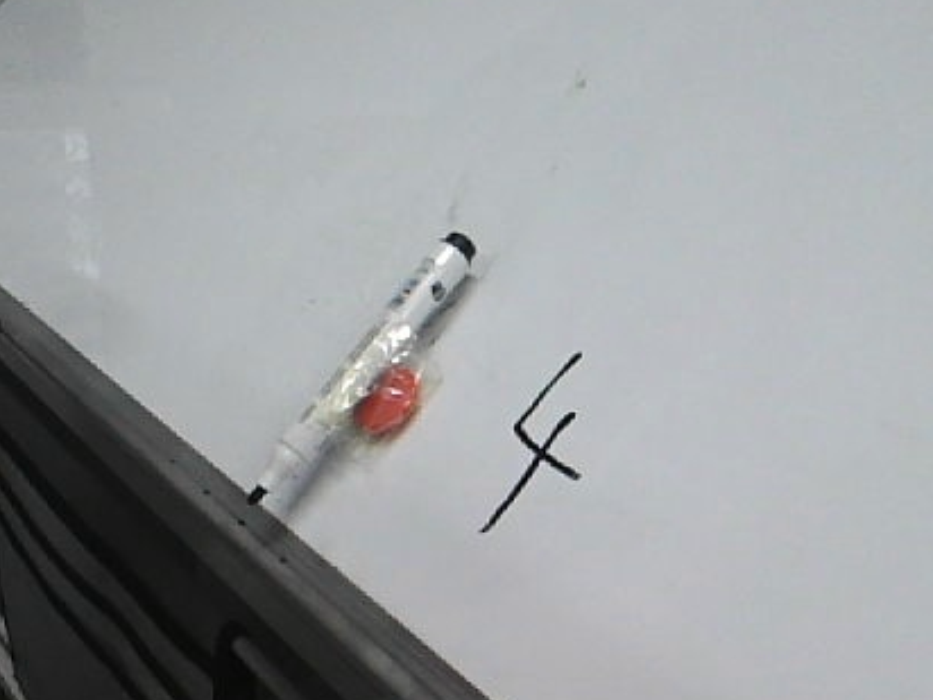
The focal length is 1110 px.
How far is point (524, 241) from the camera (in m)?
0.429
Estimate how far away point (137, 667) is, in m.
0.662
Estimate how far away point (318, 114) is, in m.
0.556
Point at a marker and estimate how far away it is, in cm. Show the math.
Position in the image: (429, 288)
Opposite edges: (270, 494), (469, 242)
Size in the image = √((469 - 270)² + (494 - 242)²) = 321 px
Physical size ≈ 12.5 cm
Distance = focal length × physical size / size in the image = 1110 × 12.5 / 321 = 43.2 cm
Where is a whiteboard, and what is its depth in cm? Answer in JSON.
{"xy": [780, 195], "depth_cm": 36.8}
